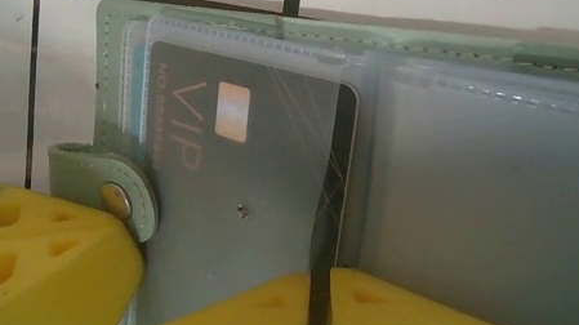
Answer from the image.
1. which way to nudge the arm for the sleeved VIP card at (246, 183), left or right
left
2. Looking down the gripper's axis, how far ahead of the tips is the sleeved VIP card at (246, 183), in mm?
15 millimetres
